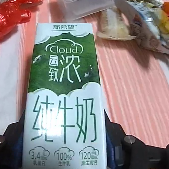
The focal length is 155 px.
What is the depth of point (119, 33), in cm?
16.9
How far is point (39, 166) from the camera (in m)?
0.069
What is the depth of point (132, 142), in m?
0.070
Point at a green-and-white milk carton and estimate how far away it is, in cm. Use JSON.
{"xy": [63, 95], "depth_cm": 9.5}
